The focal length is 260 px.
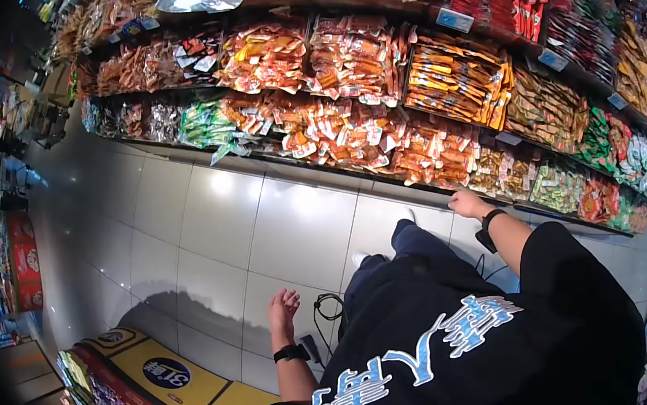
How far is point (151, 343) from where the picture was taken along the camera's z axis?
1593 millimetres

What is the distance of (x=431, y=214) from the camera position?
144.2 cm

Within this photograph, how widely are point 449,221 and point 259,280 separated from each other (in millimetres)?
1260

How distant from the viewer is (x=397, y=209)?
1.43 metres

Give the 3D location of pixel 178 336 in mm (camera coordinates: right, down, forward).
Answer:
(-1183, 1034, 1619)

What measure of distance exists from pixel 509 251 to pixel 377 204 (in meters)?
1.05

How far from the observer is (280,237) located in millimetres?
1809

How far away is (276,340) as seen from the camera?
53.2cm

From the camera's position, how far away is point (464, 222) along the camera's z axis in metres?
1.46

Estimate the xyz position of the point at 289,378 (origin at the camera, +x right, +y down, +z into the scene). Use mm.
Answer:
(-85, 364, 450)

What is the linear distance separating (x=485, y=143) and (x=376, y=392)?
0.91 metres

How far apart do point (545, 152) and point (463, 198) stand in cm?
56.1

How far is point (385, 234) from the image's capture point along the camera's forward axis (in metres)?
1.42

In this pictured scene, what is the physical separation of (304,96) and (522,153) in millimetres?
846

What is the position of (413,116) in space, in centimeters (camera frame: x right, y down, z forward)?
(30.0, -29.4, 80.6)

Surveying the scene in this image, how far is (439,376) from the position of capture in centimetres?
17.6

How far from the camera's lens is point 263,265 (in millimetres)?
1621
